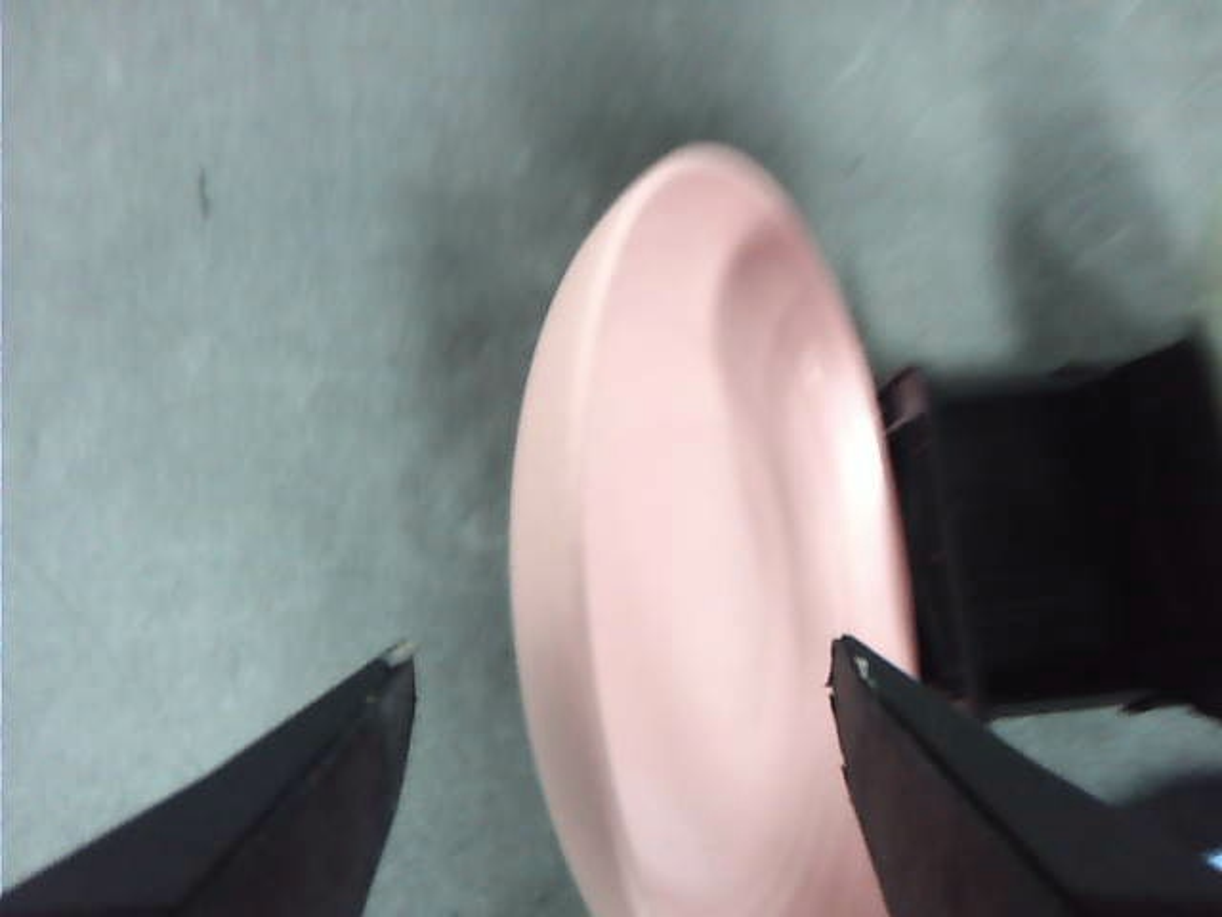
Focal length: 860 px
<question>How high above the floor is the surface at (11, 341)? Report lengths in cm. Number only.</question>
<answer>0.0</answer>
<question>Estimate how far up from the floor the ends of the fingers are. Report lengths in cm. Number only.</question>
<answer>17.5</answer>
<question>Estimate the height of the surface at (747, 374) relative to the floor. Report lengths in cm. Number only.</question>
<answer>4.6</answer>
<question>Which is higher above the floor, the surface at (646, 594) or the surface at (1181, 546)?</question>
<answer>surface at (646, 594)</answer>
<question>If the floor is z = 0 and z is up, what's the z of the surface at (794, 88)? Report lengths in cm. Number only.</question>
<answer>0.0</answer>
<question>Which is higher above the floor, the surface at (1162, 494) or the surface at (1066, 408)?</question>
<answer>surface at (1162, 494)</answer>
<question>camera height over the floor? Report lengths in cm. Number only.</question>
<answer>30.1</answer>
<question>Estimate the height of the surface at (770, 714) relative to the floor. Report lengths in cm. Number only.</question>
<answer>4.5</answer>
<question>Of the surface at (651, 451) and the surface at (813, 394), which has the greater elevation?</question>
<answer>surface at (651, 451)</answer>
